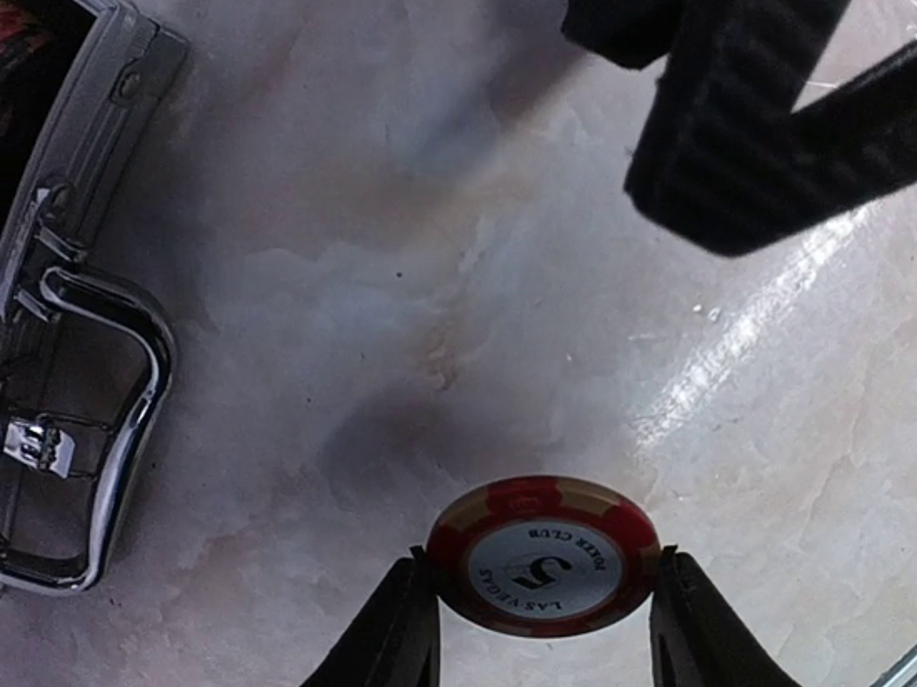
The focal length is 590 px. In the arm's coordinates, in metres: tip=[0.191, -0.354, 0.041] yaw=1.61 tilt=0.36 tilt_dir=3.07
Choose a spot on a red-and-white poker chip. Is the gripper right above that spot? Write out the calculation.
Red-and-white poker chip: pixel (542, 557)
Going straight down, the gripper lands at: (542, 582)
Error right in the image ≈ 0.000 m
Error up in the image ≈ 0.009 m
Image right, in the arm's axes = (cos(yaw), sin(yaw)) = (cos(1.61), sin(1.61)) = (-0.039, 0.999)
Image up, in the arm's axes = (-sin(yaw), cos(yaw)) = (-0.999, -0.039)
Move = error right × image right + error up × image up = 0.000 × (-0.039, 0.999) + 0.009 × (-0.999, -0.039) = (-0.009, 0.000) m
Target = tip + move = (0.191, -0.354) + (-0.009, 0.000) = (0.182, -0.354) m
Distance to move = √((-0.009)² + 0.000²) = 0.009 m
Lined up (within 0.02 m)? 0.009 < 0.02, so yes
